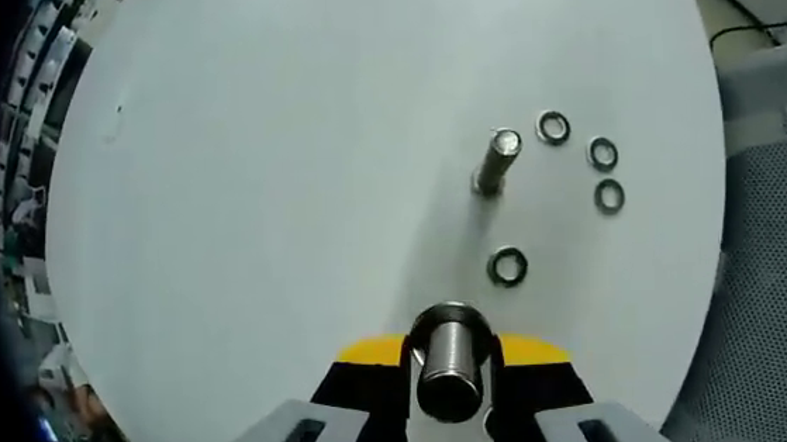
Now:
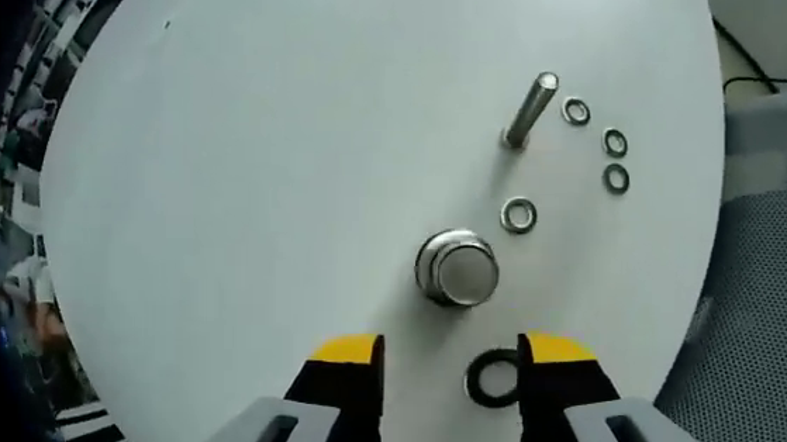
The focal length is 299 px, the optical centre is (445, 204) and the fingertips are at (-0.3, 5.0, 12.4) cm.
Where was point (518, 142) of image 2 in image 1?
[493, 189]
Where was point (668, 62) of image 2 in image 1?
[646, 34]
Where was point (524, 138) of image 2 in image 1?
[498, 183]
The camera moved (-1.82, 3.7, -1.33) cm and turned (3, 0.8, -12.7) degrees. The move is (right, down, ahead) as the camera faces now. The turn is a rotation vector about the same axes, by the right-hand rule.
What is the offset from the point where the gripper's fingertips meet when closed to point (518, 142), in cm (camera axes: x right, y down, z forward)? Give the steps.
In image 1: (493, 189)
Lens distortion: small
Corrected for the turn = (493, 189) rotated by (-3, -0.8, 12.7) degrees = (489, 215)
Shift in y = 215 - 142 = 73 px
Pixels from centre = 215 - 204 = 11 px
Depth = (focal length * move down - pixels from centre * move ahead) / shift = (299 * 3.7 - 11 * (-1.33)) / 73 = (1106.3 - (-14.63)) / 73 = 1120.93 / 73 = 15.4 cm
Right of the camera ~ 3.9 cm
Down from the camera ~ -3.3 cm
Offset = (right, down, depth) - fingertips = (3.9, -3.3, 15.4) - (-0.3, 5.0, 12.4) = (4.2, -8.3, 3.0) cm
Between the fingers? no
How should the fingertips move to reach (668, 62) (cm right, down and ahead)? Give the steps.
In image 1: (646, 34)
Lens distortion: too large to triangulate
Depth by eye ~ 18.2 cm
Right of the camera ~ 19.1 cm
Down from the camera ~ -12.2 cm
Offset = (right, down, depth) - fingertips = (19.1, -12.2, 18.2) - (-0.3, 5.0, 12.4) = (19.4, -17.2, 5.8) cm
Between the fingers? no
